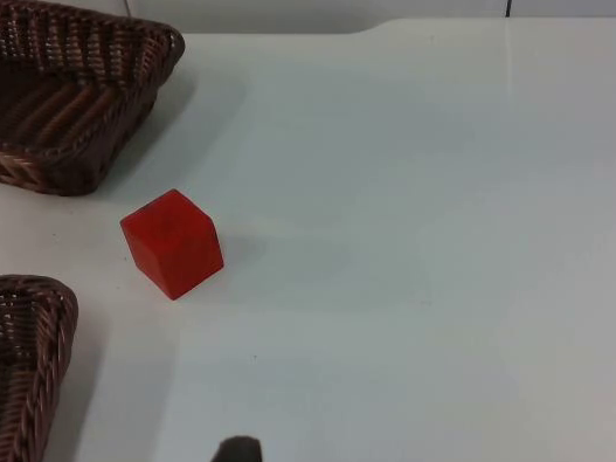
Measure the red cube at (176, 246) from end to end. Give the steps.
Physical size ≈ 6.5 cm
Edge pixels: (151, 203), (198, 283)
Apparent size = √((198 - 151)² + (283 - 203)²) = 93 px
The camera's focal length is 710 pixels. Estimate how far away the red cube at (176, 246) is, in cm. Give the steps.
Depth = focal length · physical size / apparent size = 710 · 6.5 / 93 = 49.6 cm
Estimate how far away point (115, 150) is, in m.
0.59
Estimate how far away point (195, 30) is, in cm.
77.7
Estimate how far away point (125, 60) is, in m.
0.65
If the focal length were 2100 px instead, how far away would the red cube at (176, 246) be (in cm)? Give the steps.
Depth = focal length · physical size / apparent size = 2100 · 6.5 / 93 = 146.8 cm
